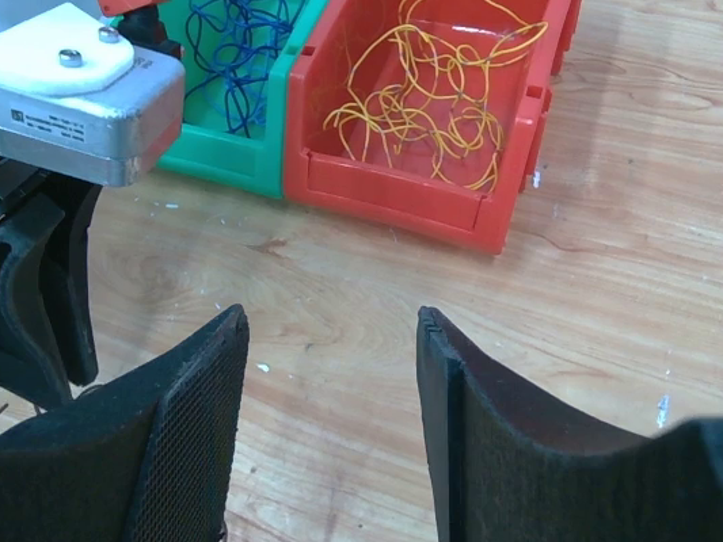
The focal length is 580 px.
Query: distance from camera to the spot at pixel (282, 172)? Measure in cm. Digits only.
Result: 30.8
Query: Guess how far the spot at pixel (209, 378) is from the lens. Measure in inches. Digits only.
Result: 4.2
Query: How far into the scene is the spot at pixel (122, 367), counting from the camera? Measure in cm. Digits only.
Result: 31.9
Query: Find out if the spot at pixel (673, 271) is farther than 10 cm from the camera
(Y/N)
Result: Y
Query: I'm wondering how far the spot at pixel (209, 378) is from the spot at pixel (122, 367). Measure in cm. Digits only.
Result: 23.8
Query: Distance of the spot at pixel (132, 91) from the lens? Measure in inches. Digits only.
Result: 6.0
